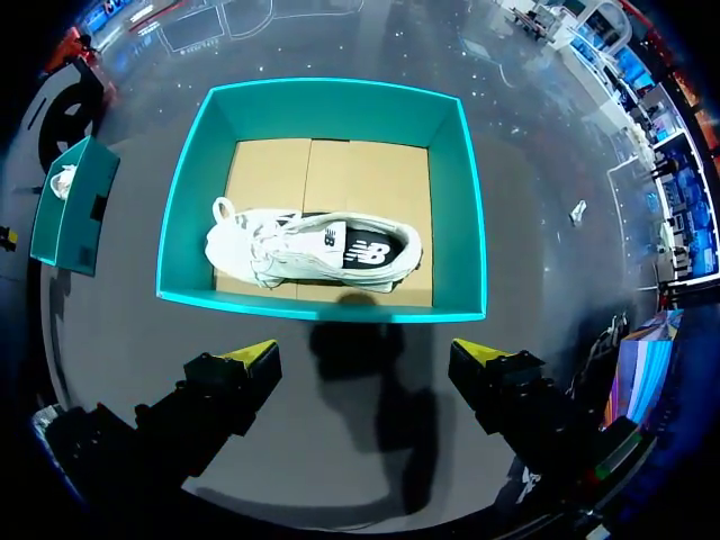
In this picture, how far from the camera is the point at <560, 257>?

42.1 centimeters

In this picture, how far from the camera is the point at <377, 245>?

31.0 centimeters

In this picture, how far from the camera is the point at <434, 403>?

34.3 centimeters

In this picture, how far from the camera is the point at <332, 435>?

31.4 centimeters

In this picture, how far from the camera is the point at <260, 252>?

26.1 centimeters

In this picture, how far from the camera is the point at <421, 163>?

39.5 centimeters

